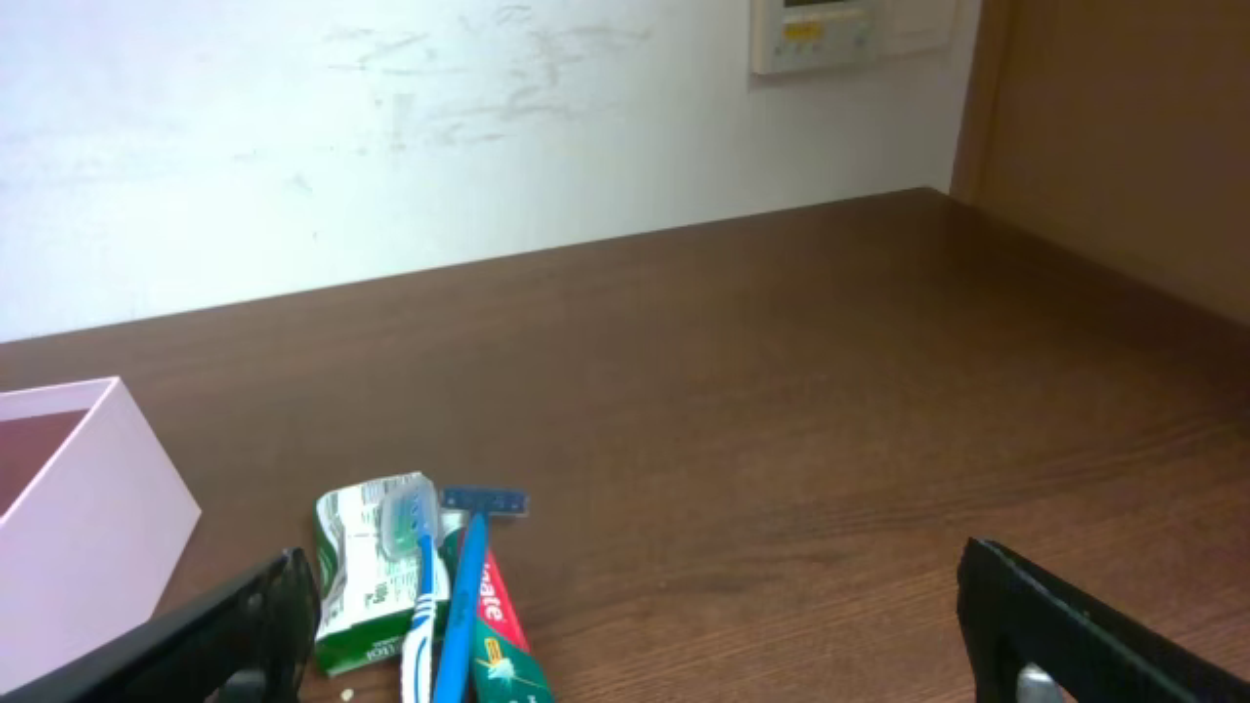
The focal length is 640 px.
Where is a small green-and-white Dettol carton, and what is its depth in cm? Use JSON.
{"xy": [366, 582], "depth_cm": 26.7}
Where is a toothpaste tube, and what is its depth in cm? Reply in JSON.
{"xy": [518, 674], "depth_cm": 24.4}
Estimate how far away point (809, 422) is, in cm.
38.3
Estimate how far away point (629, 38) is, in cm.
55.0
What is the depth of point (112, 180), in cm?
49.8
